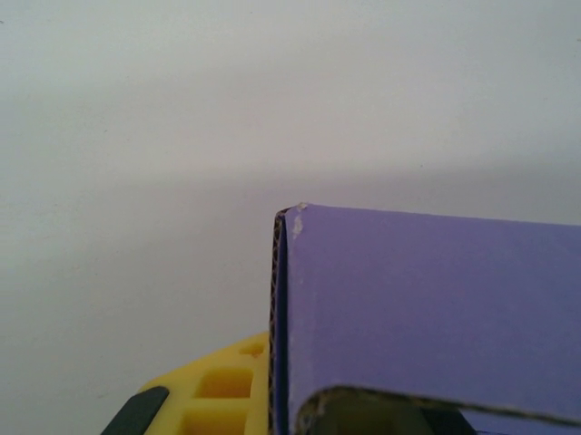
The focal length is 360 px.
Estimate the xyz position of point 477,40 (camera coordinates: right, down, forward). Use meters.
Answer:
(0.134, -0.125, 0.249)

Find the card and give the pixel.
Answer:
(428, 308)

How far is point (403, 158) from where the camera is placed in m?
0.192

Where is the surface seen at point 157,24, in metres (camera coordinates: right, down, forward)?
(-0.076, -0.113, 0.207)

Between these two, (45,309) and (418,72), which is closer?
(45,309)

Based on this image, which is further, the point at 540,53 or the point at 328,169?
the point at 540,53

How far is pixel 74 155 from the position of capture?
6.41 inches

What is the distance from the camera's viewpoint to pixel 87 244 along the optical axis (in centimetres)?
14.6

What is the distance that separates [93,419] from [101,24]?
20.1 centimetres

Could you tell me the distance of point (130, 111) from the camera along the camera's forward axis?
17.8cm

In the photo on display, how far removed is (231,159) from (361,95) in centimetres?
8.9

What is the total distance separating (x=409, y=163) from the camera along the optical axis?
7.51 inches

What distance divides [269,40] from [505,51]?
0.168 metres

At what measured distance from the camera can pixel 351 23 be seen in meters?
0.236

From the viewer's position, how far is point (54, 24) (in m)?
0.195

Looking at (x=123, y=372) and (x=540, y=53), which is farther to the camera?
(x=540, y=53)

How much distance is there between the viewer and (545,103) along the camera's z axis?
9.04 inches

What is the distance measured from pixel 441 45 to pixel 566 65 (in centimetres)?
9.5
